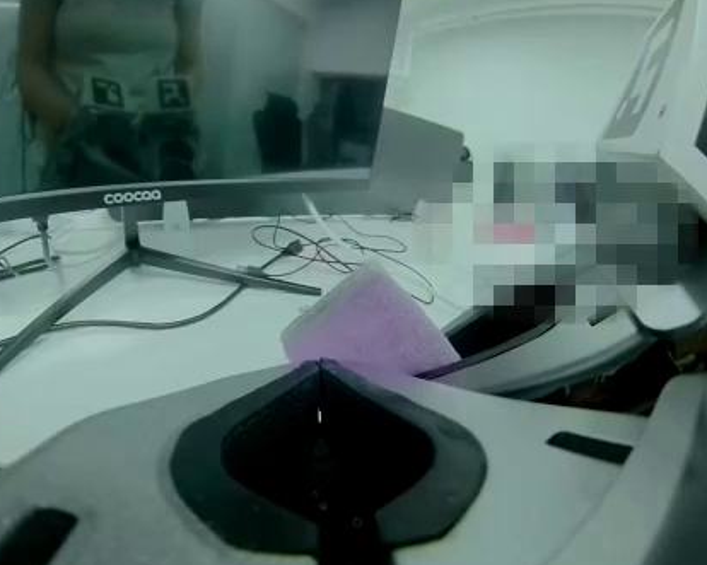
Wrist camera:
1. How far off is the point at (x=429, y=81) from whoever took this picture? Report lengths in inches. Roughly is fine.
Roughly 113 in.
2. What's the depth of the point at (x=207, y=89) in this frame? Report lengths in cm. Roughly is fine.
Looks like 15 cm.
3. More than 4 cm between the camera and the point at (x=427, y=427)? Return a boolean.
true
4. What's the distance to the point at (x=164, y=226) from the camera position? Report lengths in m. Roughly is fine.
0.33 m.
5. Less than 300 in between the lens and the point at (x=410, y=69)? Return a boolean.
true
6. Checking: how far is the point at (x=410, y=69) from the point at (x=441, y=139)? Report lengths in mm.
It comes to 3686 mm.
